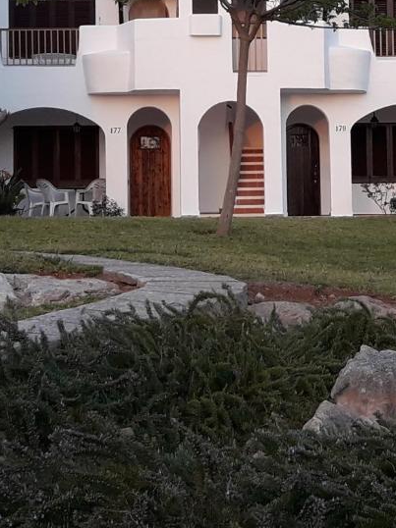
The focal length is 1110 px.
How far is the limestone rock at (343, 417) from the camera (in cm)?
552.3
